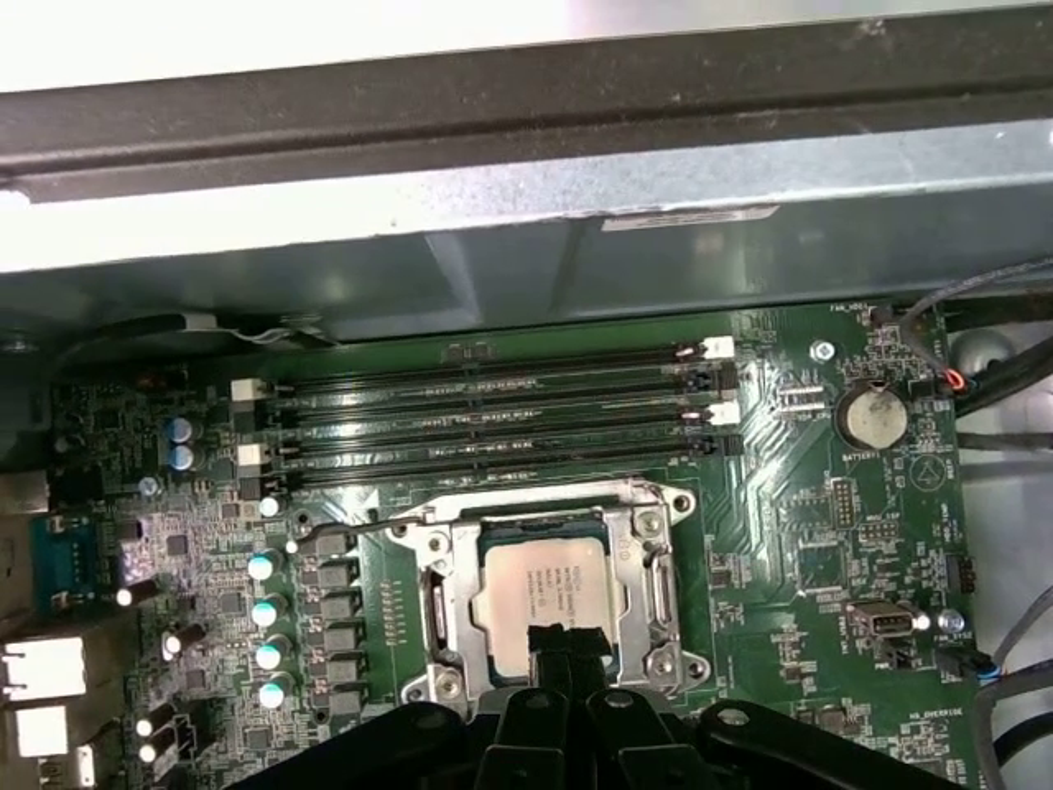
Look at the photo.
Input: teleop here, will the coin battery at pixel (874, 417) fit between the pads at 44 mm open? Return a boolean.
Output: true
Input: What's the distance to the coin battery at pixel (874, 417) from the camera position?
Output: It's 0.213 m away.
